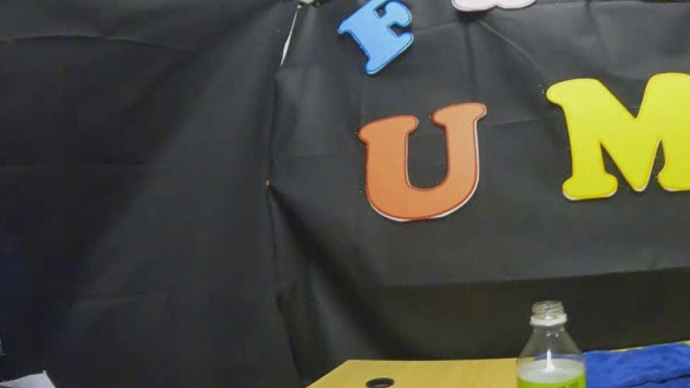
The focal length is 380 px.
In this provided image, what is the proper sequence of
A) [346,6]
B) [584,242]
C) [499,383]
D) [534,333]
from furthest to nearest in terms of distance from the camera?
[346,6]
[584,242]
[499,383]
[534,333]

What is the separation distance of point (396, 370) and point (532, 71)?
76.7 cm

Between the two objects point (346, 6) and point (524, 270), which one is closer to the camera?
point (524, 270)

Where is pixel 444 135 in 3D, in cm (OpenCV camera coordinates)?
(20.6, -15.0, 79.4)

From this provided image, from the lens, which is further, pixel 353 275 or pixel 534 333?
pixel 353 275

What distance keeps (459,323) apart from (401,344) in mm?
144

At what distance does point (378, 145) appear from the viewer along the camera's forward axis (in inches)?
34.42

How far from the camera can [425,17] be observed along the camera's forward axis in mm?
951

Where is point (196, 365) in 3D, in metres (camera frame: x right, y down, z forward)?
(-0.359, 0.392, 0.719)

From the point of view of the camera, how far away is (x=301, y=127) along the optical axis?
101.3 centimetres

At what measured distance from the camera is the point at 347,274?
32.19 inches

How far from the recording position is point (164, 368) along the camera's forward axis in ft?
2.23

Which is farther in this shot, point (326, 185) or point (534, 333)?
point (326, 185)

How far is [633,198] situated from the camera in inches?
21.03

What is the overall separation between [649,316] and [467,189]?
0.46m

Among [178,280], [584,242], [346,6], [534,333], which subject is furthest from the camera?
[346,6]

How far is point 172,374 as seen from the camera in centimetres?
68.2

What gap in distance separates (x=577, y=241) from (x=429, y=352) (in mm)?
392

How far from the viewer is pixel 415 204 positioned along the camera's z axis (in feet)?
2.56

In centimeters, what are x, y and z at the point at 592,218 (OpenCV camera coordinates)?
(43.7, 3.4, 56.8)

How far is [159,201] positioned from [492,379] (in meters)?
0.81

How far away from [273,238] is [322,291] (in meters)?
0.20

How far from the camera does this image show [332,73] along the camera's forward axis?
1.04 metres
